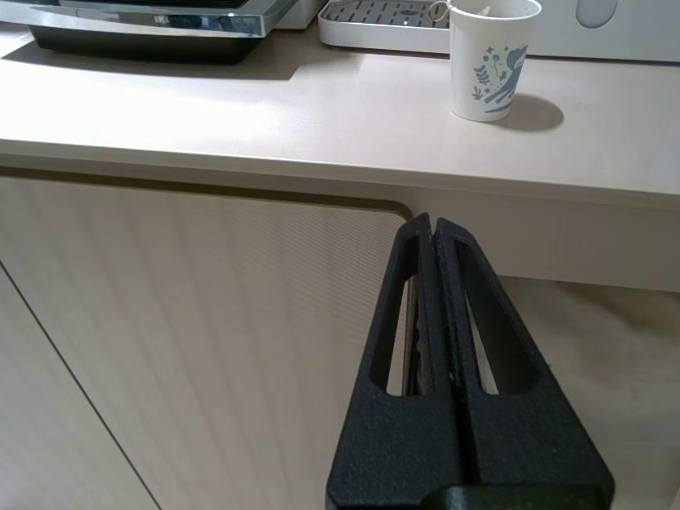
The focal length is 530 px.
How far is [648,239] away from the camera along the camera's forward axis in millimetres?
392

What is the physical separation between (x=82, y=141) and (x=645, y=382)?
2.227 ft

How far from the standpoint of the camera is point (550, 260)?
427 mm

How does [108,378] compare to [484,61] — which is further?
[108,378]

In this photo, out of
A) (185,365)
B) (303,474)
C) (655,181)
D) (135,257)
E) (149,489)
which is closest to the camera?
(655,181)

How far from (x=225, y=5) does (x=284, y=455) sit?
54.7 cm

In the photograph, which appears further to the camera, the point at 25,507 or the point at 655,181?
the point at 25,507

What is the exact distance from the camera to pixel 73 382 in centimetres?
68.8

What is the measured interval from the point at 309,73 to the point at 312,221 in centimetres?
17.7

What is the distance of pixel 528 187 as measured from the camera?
1.254 feet

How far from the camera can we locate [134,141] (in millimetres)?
434

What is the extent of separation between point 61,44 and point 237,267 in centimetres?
30.6

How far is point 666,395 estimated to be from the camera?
648 millimetres

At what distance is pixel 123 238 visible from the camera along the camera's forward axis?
0.492 metres

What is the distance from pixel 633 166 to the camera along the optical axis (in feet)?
1.276

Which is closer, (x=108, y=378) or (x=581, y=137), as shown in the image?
(x=581, y=137)

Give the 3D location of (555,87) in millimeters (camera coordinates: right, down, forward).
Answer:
(207, -161, 493)

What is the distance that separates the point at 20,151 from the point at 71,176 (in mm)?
40

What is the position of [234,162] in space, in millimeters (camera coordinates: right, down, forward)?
(-79, -71, 416)

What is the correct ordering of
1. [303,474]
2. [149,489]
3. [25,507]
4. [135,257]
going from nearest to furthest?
[135,257], [303,474], [149,489], [25,507]

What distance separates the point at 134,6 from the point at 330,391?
1.415 ft

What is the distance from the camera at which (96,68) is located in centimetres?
55.1

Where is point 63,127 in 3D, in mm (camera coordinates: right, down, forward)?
(-225, -104, 457)
